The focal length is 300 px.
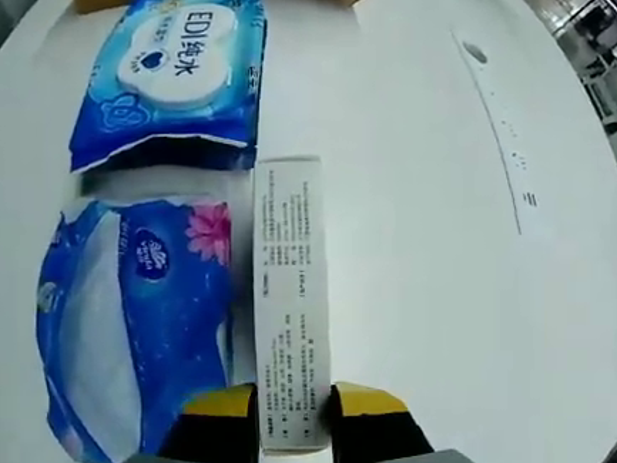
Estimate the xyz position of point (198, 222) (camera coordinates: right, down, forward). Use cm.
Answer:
(-4.8, -0.4, 12.7)

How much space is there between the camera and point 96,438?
75 millimetres

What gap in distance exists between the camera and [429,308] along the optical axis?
0.191 meters

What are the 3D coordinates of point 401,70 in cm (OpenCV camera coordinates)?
(8.9, -15.5, 24.9)

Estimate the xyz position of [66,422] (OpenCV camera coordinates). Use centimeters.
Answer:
(-9.8, 7.5, 7.2)

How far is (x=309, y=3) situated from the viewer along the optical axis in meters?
0.251

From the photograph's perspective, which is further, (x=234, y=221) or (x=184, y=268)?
(x=234, y=221)

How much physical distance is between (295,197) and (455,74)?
0.929 feet

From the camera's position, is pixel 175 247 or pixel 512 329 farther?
pixel 512 329

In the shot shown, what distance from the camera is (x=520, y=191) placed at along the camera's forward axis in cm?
25.3

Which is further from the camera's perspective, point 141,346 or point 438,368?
point 438,368

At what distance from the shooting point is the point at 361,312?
17.8cm

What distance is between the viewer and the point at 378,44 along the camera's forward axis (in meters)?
0.253

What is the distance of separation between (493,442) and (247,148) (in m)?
0.301

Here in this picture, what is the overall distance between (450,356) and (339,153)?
0.166m

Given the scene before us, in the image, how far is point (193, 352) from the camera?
0.106m

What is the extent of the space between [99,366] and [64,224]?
0.260 feet

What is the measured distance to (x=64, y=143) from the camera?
0.513 ft

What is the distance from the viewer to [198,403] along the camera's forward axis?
8.2 centimetres

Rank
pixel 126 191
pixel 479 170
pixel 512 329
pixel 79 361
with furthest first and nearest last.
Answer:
pixel 479 170, pixel 512 329, pixel 126 191, pixel 79 361

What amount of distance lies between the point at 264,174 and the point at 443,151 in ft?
0.590

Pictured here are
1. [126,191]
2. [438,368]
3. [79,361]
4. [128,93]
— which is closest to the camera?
[79,361]

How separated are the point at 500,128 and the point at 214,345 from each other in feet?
1.118
